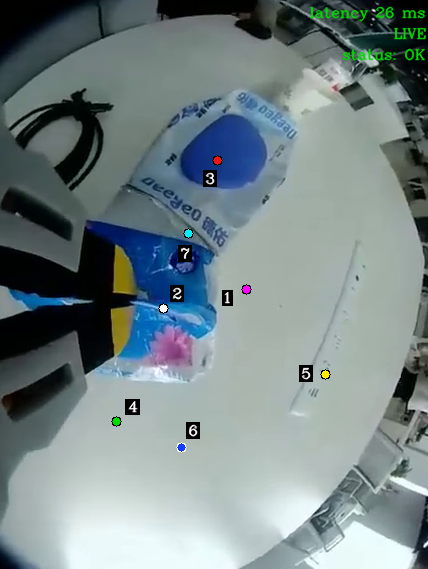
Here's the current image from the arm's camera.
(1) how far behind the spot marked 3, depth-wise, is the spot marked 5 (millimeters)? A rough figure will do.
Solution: 94
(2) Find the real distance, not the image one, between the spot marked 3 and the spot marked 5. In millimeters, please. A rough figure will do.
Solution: 317
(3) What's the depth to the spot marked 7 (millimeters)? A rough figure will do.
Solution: 161
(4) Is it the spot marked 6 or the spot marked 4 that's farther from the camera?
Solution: spot marked 6
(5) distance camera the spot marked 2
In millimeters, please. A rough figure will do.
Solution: 113
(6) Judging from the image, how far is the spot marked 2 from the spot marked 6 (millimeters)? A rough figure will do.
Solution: 175
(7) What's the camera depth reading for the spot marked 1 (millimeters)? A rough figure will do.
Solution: 208
